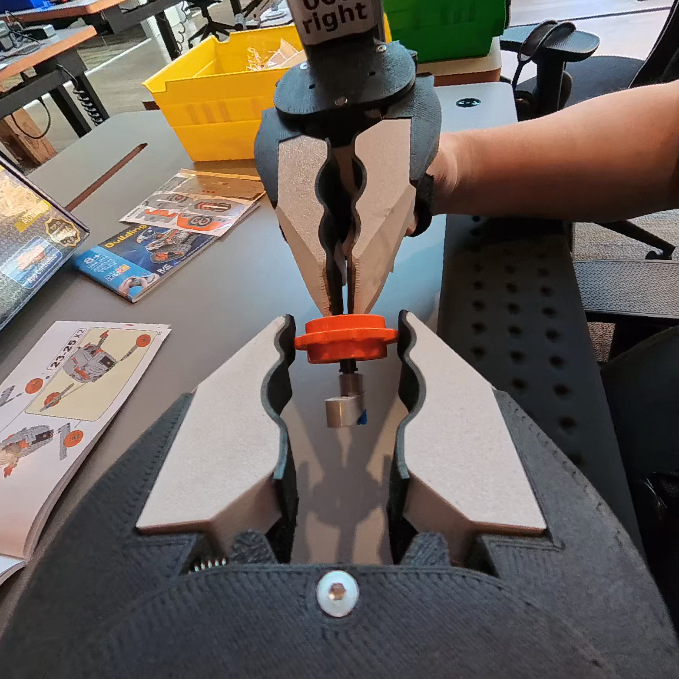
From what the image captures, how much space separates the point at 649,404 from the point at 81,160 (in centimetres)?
81.6

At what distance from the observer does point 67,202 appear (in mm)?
514

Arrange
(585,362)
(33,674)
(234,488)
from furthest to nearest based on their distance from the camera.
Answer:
1. (585,362)
2. (234,488)
3. (33,674)

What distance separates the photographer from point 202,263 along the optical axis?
0.374 meters

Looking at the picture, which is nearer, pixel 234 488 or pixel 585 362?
pixel 234 488

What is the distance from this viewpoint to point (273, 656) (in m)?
0.043

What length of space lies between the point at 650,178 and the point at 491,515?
0.319 metres

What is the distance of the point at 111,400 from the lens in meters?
0.273

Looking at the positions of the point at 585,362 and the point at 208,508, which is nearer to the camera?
the point at 208,508

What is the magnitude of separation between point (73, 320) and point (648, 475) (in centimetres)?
46.1

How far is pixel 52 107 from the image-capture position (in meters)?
3.308

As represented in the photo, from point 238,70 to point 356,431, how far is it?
0.648 m

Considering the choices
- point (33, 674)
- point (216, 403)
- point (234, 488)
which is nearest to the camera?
point (33, 674)

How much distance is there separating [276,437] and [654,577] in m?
0.211

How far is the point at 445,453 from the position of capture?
7.4cm

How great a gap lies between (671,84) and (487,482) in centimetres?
35.3

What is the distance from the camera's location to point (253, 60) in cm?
55.0

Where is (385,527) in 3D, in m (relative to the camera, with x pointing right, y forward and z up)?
(0.026, 0.190, -0.105)

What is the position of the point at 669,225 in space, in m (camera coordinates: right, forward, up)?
(1.254, 1.309, 0.427)

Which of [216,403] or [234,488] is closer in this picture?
[234,488]

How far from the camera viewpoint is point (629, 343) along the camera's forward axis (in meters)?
0.415

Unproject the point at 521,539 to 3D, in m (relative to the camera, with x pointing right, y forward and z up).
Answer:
(0.032, 0.059, -0.035)

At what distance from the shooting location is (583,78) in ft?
3.340
